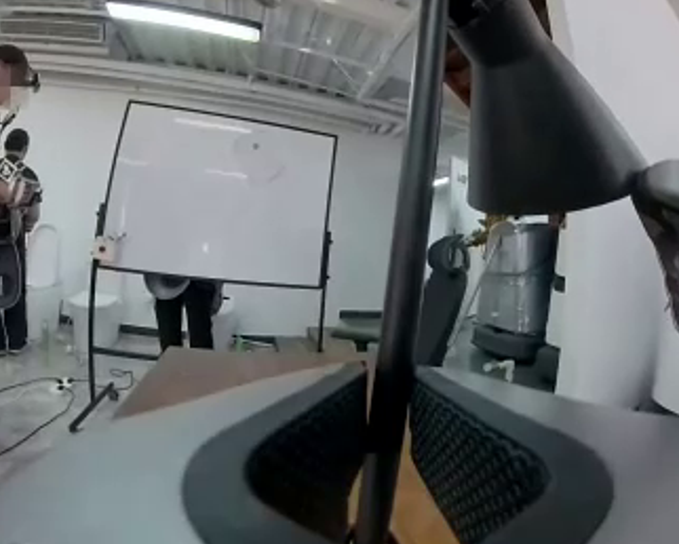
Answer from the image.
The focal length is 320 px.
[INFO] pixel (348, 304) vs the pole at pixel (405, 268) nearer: The pole at pixel (405, 268)
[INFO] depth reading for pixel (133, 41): 8.2 feet
